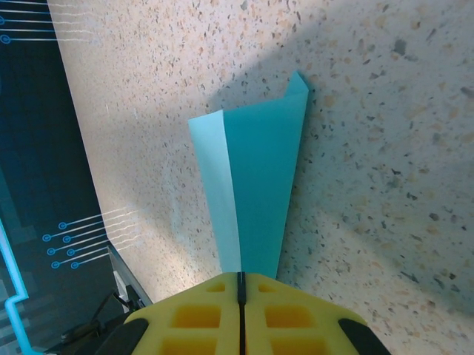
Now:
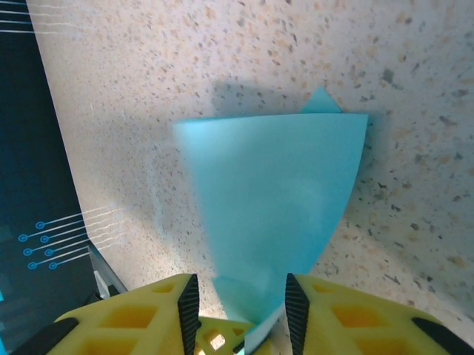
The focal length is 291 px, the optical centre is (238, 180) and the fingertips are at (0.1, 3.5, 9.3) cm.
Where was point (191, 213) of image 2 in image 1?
[200, 210]
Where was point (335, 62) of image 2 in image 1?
[340, 39]
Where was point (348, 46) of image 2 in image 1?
[355, 18]
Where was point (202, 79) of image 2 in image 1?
[207, 70]
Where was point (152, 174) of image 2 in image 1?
[163, 172]
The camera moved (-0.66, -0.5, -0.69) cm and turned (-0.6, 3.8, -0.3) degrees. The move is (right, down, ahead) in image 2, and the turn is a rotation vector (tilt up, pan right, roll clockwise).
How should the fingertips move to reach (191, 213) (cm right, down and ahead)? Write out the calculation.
In image 1: (200, 210)
Lens distortion: small
Without the rotation = (200, 210) rotated by (0.6, -3.8, 0.3) degrees = (180, 207)
Shift in x = 180 − 191 = -11 px
Pixels from centre = 180 − 238 = -58 px
Depth = (focal length × move right − pixels from centre × move ahead) / shift = (291 × (-0.66) − (-58) × (-0.69)) / (-11) = (-192.06 − 40.02) / (-11) = -232.08 / (-11) = 21.1 cm
Right of the camera = (x − centre x) × depth / focal length = (191 − 238) × 21.1 / 291 = -3.4 cm
Down from the camera = (y − centre y) × depth / focal length = (213 − 180) × 21.1 / 291 = 2.4 cm
Offset = (right, down, depth) − fingertips = (-3.4, 2.4, 21.1) − (0.1, 3.5, 9.3) = (-3.5, -1.1, 11.8) cm
If I closed now, would that point be between the fingertips? no
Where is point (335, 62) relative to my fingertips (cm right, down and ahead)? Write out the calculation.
In image 1: (340, 39)
Lens distortion: small
Without the rotation = (340, 39) rotated by (0.6, -3.8, 0.3) degrees = (320, 39)
Shift in y = 39 − 62 = -23 px
Pixels from centre = 39 − 180 = -141 px
Depth = (focal length × move down − pixels from centre × move ahead) / shift = (291 × (-0.5) − (-141) × (-0.69)) / (-23) = (-145.5 − 97.29) / (-23) = -242.79 / (-23) = 10.6 cm
Right of the camera = (x − centre x) × depth / focal length = (335 − 238) × 10.6 / 291 = 3.5 cm
Down from the camera = (y − centre y) × depth / focal length = (62 − 180) × 10.6 / 291 = -4.3 cm
Offset = (right, down, depth) − fingertips = (3.5, -4.3, 10.6) − (0.1, 3.5, 9.3) = (3.4, -7.8, 1.3) cm
If I closed now, would that point be between the fingertips? no
